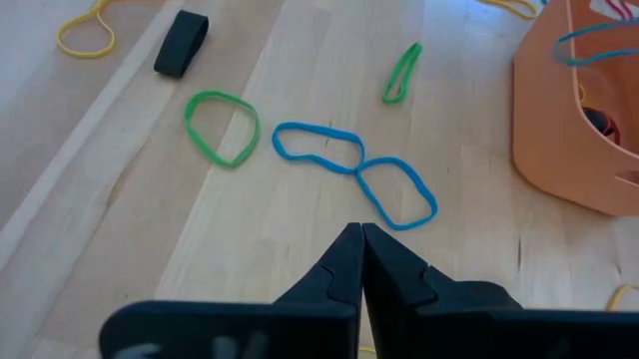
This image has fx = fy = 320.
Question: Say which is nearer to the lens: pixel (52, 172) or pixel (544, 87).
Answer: pixel (52, 172)

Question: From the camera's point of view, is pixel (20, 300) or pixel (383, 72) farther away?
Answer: pixel (383, 72)

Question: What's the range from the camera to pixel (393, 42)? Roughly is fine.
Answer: 12 inches

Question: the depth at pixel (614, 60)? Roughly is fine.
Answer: 13 inches

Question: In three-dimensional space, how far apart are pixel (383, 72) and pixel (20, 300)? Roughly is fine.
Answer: 12 inches

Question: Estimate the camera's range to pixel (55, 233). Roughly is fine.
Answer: 7 inches

